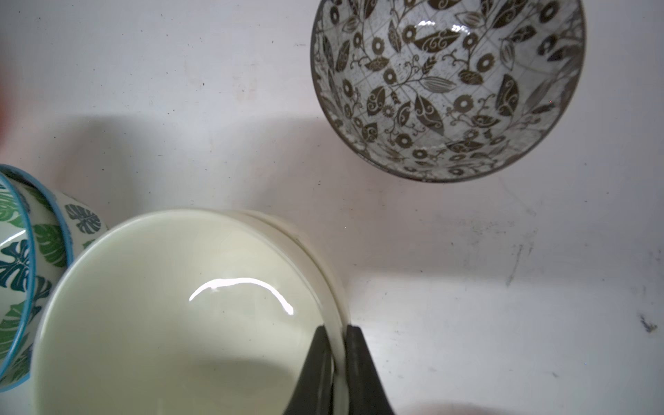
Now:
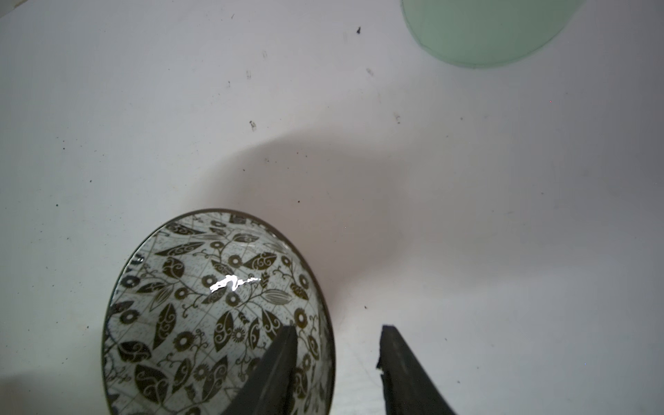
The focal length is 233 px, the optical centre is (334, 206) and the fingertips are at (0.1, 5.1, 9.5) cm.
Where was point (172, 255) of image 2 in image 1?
out of view
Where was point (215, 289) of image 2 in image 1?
[378, 58]
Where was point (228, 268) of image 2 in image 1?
[398, 40]
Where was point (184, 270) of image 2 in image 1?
[371, 13]
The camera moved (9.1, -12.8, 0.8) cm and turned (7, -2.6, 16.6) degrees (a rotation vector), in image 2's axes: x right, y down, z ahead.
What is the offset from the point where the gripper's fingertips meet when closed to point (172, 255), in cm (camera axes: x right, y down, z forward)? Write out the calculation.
In image 1: out of view, so can't triangulate
Depth by eye ≈ 12.8 cm
Right of the camera ≈ -8.9 cm
Down from the camera ≈ 2.5 cm
Offset = (right, down, depth) − fingertips = (-8.9, 2.5, 12.8) − (0.1, 5.1, 9.5) = (-9.0, -2.6, 3.3) cm
Between the fingers? no
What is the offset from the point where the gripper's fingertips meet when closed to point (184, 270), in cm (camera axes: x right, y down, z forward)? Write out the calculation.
In image 1: (371, 13)
Lens distortion: small
With the camera's turn undone = (371, 13) rotated by (-7, 2.6, -16.6) degrees = (330, 52)
Parallax in y = 52 − 270 = -218 px
Pixels from centre = 52 − 206 = -154 px
Depth = (focal length × move down − pixels from centre × move ahead) ÷ parallax = (233 × (-12.8) − (-154) × 0.8) ÷ (-218) = (-2982.4 − (-123.2)) ÷ (-218) = -2859.2 ÷ (-218) = 13.1 cm
Right of the camera ≈ -8.5 cm
Down from the camera ≈ 3.4 cm
Offset = (right, down, depth) − fingertips = (-8.5, 3.4, 13.1) − (0.1, 5.1, 9.5) = (-8.6, -1.7, 3.6) cm
Between the fingers? no
